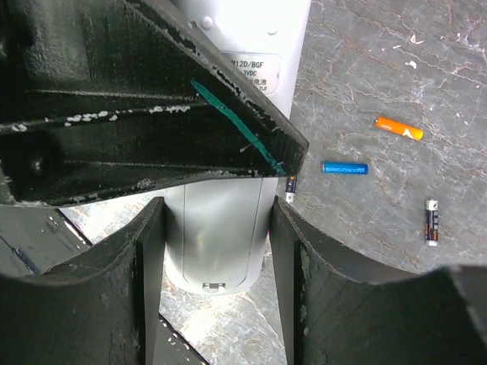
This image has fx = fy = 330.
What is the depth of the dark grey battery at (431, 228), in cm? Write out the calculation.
Real size ~ 4.3 cm
Edge pixels: (431, 246), (432, 199)
Size in pixels = sqrt((432 - 431)**2 + (246 - 199)**2) = 47 px
Depth = focal length * real size / size in pixels = 330 * 4.3 / 47 = 30.2 cm
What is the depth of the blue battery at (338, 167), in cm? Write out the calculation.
Real size ~ 4.3 cm
Edge pixels: (321, 167), (367, 168)
Size in pixels = sqrt((367 - 321)**2 + (168 - 167)**2) = 46 px
Depth = focal length * real size / size in pixels = 330 * 4.3 / 46 = 30.8 cm
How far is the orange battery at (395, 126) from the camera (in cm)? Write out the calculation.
Real size ~ 4.4 cm
Edge pixels: (376, 120), (422, 136)
Size in pixels = sqrt((422 - 376)**2 + (136 - 120)**2) = 49 px
Depth = focal length * real size / size in pixels = 330 * 4.4 / 49 = 29.6 cm
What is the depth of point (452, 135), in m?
0.312
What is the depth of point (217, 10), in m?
0.089
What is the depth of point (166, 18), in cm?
6.9
